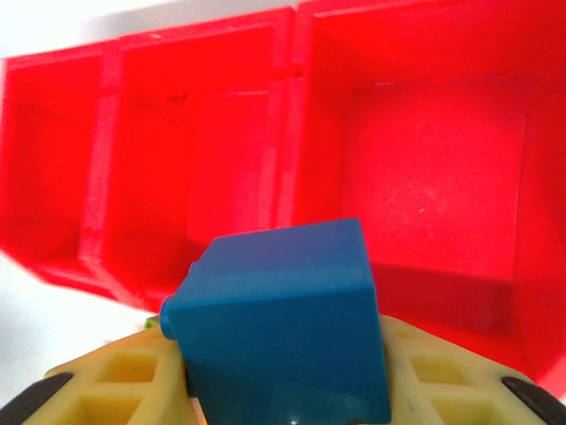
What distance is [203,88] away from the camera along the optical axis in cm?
25.4

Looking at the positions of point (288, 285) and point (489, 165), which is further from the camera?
point (489, 165)

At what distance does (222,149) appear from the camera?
26.2 centimetres

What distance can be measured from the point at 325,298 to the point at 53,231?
0.311 meters

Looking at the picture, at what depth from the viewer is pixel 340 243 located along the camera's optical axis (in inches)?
3.05

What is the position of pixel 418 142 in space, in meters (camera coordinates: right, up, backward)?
(0.082, 0.042, -0.206)

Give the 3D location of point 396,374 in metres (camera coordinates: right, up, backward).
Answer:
(0.022, -0.031, -0.067)

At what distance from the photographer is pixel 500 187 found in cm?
18.8

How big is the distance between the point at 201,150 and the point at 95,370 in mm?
220

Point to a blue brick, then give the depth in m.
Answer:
(279, 319), 0.063 m

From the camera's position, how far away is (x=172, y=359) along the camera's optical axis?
70 mm

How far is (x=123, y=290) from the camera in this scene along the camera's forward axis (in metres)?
0.226

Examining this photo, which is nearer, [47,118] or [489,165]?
[489,165]

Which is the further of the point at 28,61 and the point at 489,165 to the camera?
the point at 28,61

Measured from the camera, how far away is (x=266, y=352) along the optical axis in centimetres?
6.5

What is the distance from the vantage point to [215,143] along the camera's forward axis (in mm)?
265

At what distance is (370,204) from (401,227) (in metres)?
0.023

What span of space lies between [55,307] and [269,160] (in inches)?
11.94
